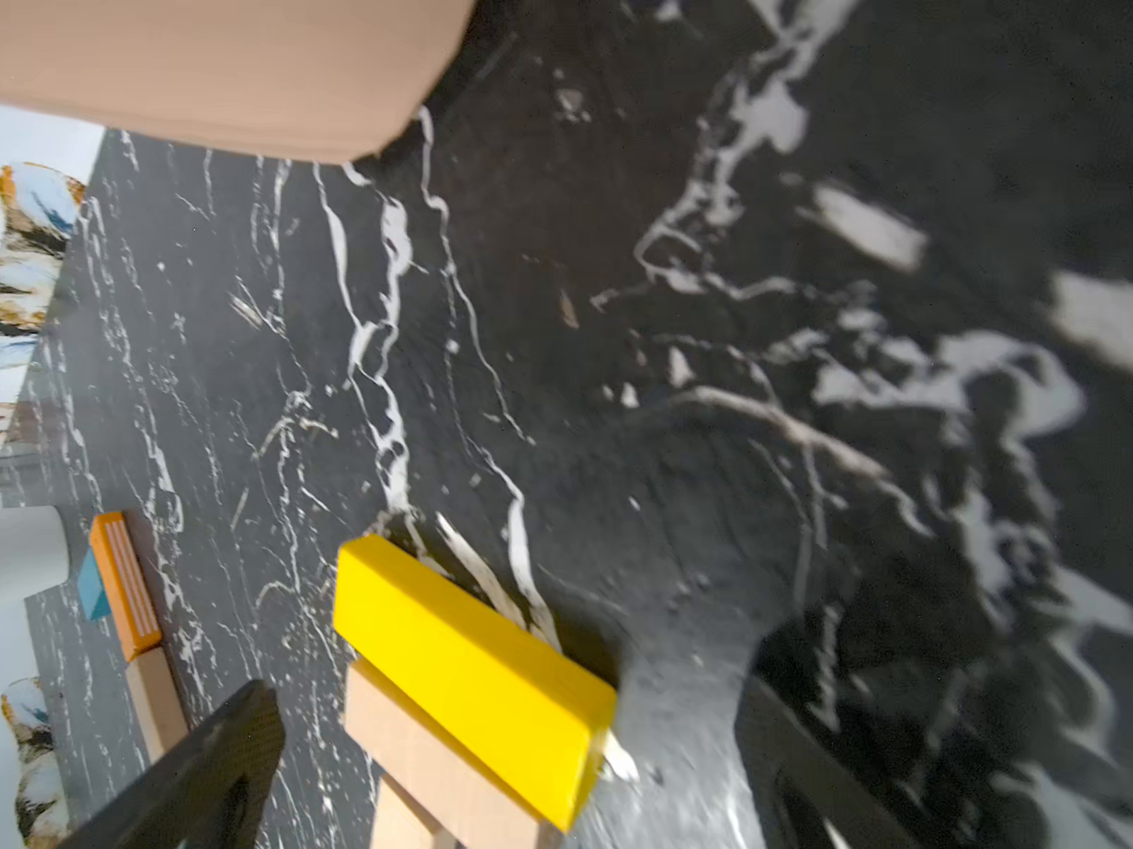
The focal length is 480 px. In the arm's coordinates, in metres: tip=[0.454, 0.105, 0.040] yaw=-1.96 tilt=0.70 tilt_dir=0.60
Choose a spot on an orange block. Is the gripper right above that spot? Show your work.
Orange block: pixel (114, 552)
Spot straight below the gripper: (583, 637)
Gap right in the image: about -0.328 m
Gap up in the image: about -0.045 m, ignoring height (the point only appears above the landing spot because of the viewpoint)
Image right, in the arm's axes = (cos(yaw), sin(yaw)) = (cos(-1.96), sin(-1.96)) = (-0.379, -0.925)
Image up, in the arm's axes = (-sin(yaw), cos(yaw)) = (0.925, -0.379)
Move = gap right * image right + gap up * image up = -0.328 * (-0.379, -0.925) + (-0.045) * (0.925, -0.379) = (0.083, 0.320) m
New position = tip + move = (0.454, 0.105) + (0.083, 0.320) = (0.537, 0.425) m
Distance to move = sqrt(0.083^2 + 0.320^2) = 0.331 m
Lined up (within 0.02 m)? 0.331 >= 0.02, so no
